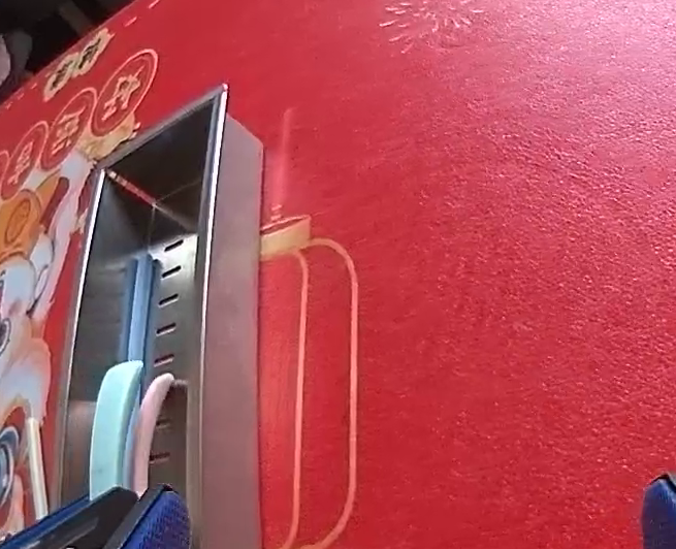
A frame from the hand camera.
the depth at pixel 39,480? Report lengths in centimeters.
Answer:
31.8 centimeters
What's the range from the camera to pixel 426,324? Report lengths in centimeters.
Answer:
22.6 centimeters
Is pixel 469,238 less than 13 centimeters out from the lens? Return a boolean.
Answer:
False
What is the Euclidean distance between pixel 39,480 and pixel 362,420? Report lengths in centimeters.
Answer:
21.0 centimeters
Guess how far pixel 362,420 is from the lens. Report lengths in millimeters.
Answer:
224 millimeters
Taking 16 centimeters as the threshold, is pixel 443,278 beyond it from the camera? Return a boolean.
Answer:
True
